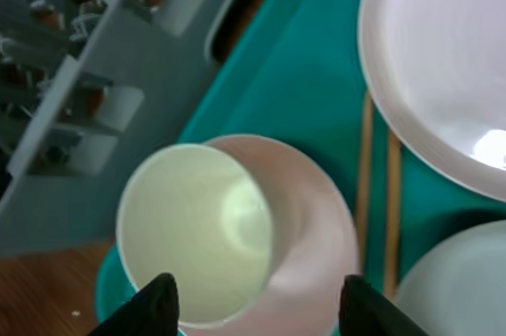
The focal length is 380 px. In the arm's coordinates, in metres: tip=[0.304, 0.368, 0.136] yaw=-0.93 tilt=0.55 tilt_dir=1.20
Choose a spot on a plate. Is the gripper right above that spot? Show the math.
Plate: pixel (495, 28)
Spot straight below the gripper: (329, 221)
Gap right in the image: about 0.090 m
Gap up in the image: about 0.107 m
Image right, in the arm's axes = (cos(yaw), sin(yaw)) = (cos(-0.93), sin(-0.93)) = (0.598, -0.802)
Image up, in the arm's axes = (-sin(yaw), cos(yaw)) = (0.802, 0.598)
Move = gap right * image right + gap up * image up = 0.090 * (0.598, -0.802) + 0.107 * (0.802, 0.598) = (0.140, -0.008) m
Target = tip + move = (0.304, 0.368) + (0.140, -0.008) = (0.444, 0.360) m
Length of the move = sqrt(0.140^2 + (-0.008)^2) = 0.140 m
Lined up (within 0.02 m)? 0.140 >= 0.02, so no
